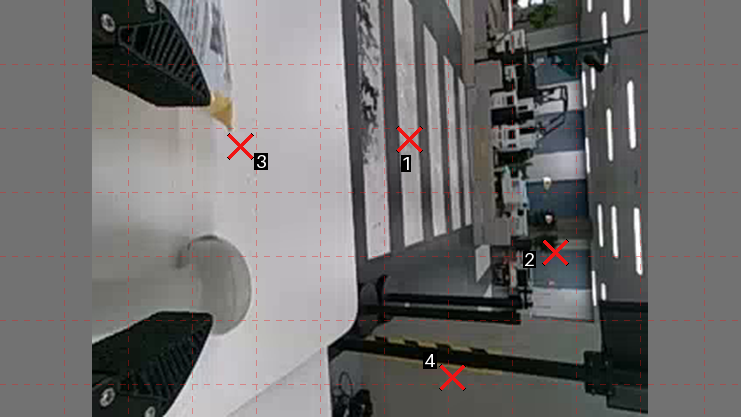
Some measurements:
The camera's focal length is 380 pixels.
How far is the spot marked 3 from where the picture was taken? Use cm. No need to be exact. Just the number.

35

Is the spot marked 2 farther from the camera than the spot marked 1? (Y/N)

Y

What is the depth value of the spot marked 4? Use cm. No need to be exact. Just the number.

205

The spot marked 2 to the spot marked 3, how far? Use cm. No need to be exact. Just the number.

1387

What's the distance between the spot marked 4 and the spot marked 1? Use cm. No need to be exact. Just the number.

199

